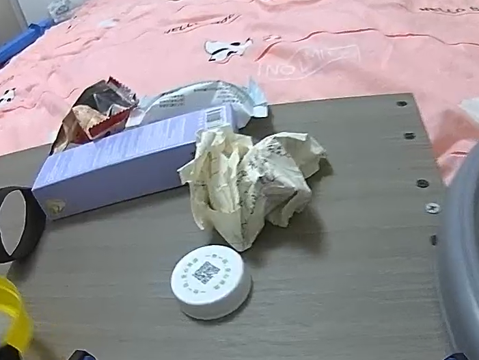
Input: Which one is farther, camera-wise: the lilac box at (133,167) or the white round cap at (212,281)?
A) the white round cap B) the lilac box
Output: B
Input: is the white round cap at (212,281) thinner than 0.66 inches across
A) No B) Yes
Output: A
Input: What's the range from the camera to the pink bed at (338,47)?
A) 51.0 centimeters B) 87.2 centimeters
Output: A
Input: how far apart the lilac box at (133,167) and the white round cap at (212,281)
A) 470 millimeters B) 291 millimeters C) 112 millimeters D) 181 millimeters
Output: C
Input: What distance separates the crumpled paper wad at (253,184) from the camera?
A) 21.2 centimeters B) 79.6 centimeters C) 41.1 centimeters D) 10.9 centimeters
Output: A
